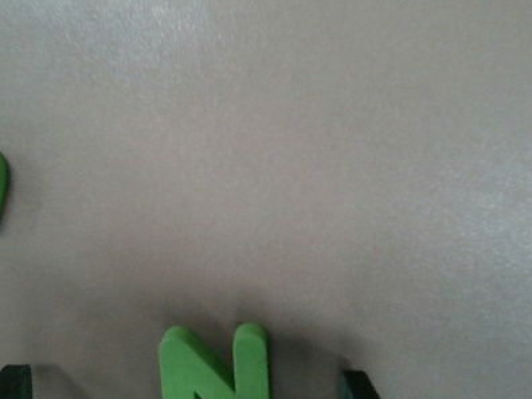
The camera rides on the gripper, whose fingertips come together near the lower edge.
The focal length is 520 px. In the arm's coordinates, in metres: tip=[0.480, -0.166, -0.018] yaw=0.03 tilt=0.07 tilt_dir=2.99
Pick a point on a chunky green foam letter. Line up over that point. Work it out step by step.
Chunky green foam letter: pixel (195, 379)
Where the gripper would land: (186, 394)
Error right in the picture: about 0.005 m
Error up in the picture: about 0.014 m
Picture right, in the arm's axes = (cos(yaw), sin(yaw)) = (cos(0.03), sin(0.03)) = (1.000, 0.030)
Picture up, in the arm's axes = (-sin(yaw), cos(yaw)) = (-0.030, 1.000)
Move = error right * picture right + error up * picture up = 0.005 * (1.000, 0.030) + 0.014 * (-0.030, 1.000) = (0.005, 0.014) m
Target = tip + move = (0.480, -0.166) + (0.005, 0.014) = (0.485, -0.152) m
Length of the move = sqrt(0.005^2 + 0.014^2) = 0.015 m
Lined up before the move (within 0.02 m)? 0.015 < 0.02, so yes
